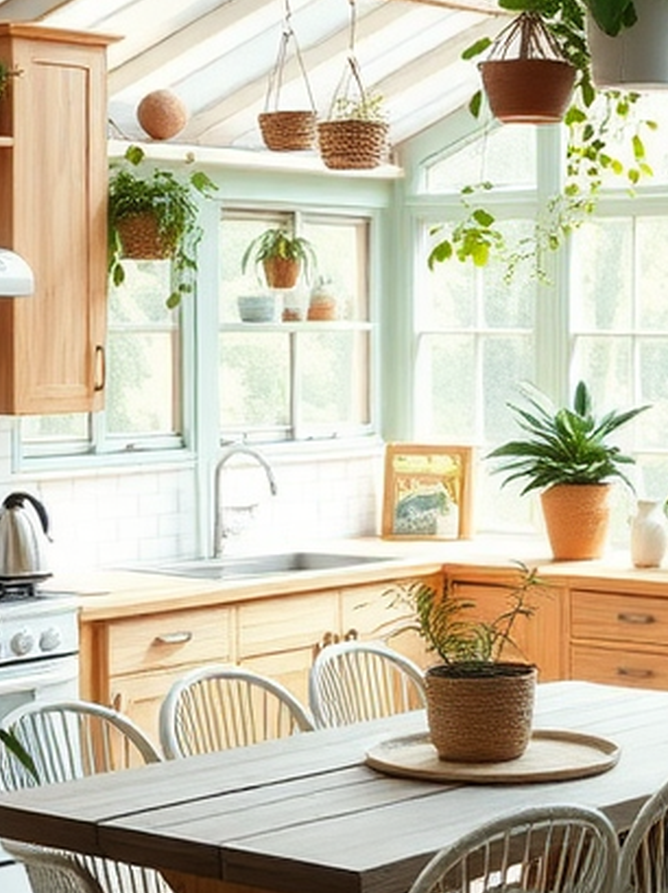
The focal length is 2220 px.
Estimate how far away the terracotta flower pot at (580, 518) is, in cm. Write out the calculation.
Edges: (575, 484), (575, 562)
Physical size ~ 27.2 cm
Size in pixels = 562 - 484 = 78 px
Distance from the camera = focal length * physical size / size in pixels = 2220 * 27.2 / 78 = 774.2 cm
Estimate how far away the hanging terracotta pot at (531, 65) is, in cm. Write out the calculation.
Edges: (527, 15), (527, 125)
Physical size ~ 25.3 cm
Size in pixels = 125 - 15 = 110 px
Distance from the camera = focal length * physical size / size in pixels = 2220 * 25.3 / 110 = 510.6 cm
